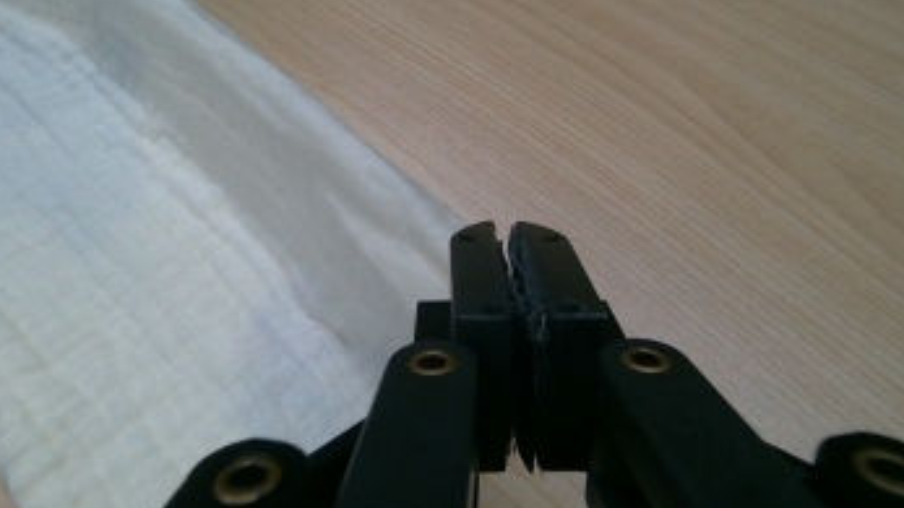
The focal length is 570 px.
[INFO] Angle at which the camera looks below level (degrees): 59
